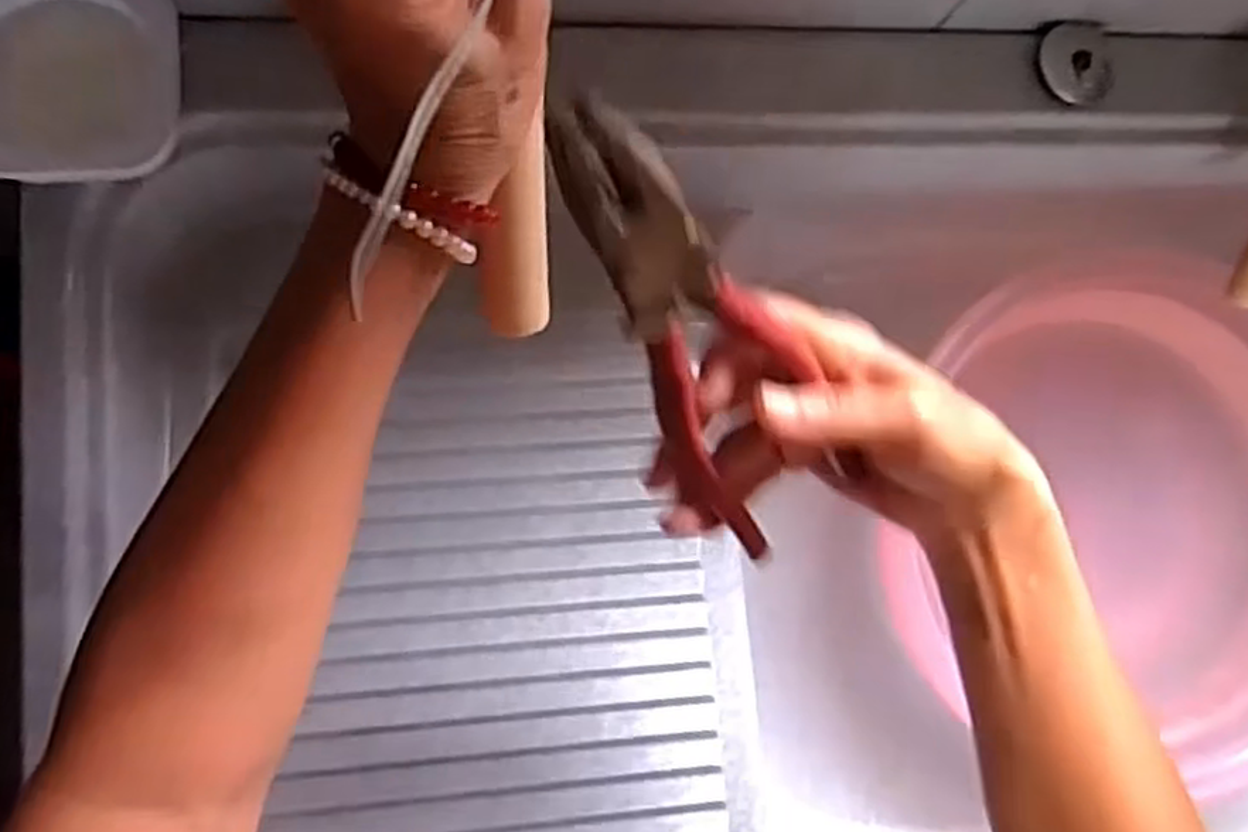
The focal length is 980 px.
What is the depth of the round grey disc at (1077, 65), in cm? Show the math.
Edge pixels: (1073, 20), (1073, 110)
Real size ≈ 5.1 cm
Apparent size = 110 - 20 = 90 px
Distance = focal length · real size / apparent size = 980 · 5.1 / 90 = 55.5 cm
